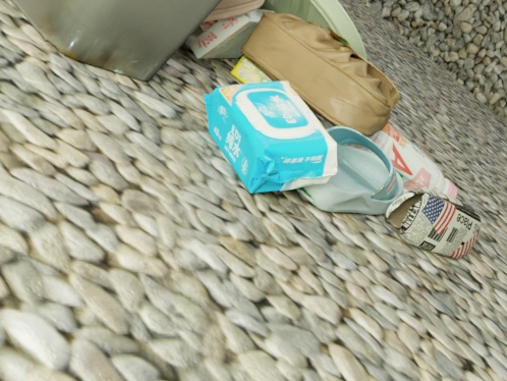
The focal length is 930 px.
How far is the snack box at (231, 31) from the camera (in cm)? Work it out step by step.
Endpoints: (187, 42), (259, 21)
Real size ≈ 10.1 cm
Apparent size = √((259 − 187)² + (42 − 21)²) = 75 px
Distance = focal length × real size / apparent size = 930 × 10.1 / 75 = 125.2 cm
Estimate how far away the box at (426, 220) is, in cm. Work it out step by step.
Endpoints: (387, 207), (475, 240)
Real size ≈ 11.1 cm
Apparent size = √((475 − 387)² + (240 − 207)²) = 94 px
Distance = focal length × real size / apparent size = 930 × 11.1 / 94 = 109.8 cm
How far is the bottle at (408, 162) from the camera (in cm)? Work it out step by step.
Endpoints: (385, 125), (456, 202)
Real size ≈ 14.1 cm
Apparent size = √((456 − 385)² + (202 − 125)²) = 105 px
Distance = focal length × real size / apparent size = 930 × 14.1 / 105 = 124.9 cm
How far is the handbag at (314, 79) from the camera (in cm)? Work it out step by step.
Endpoints: (259, 21), (387, 121)
Real size ≈ 20.5 cm
Apparent size = √((387 − 259)² + (121 − 21)²) = 162 px
Distance = focal length × real size / apparent size = 930 × 20.5 / 162 = 117.7 cm
